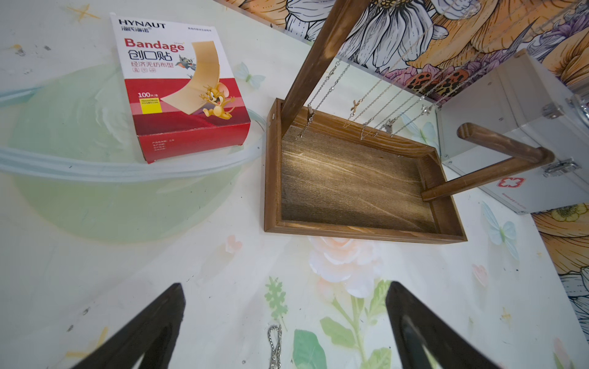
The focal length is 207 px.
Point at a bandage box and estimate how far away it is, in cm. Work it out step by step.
Pixel: (178, 85)
Edge pixels: (169, 22), (199, 151)
Size in pixels = √((199 − 169)² + (151 − 22)²) = 132 px
Actual size ≈ 13.6 cm
Depth = focal length × actual size / size in pixels = 207 × 13.6 / 132 = 21.3 cm
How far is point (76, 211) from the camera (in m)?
0.173
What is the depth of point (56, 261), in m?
0.157
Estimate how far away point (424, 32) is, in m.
0.409
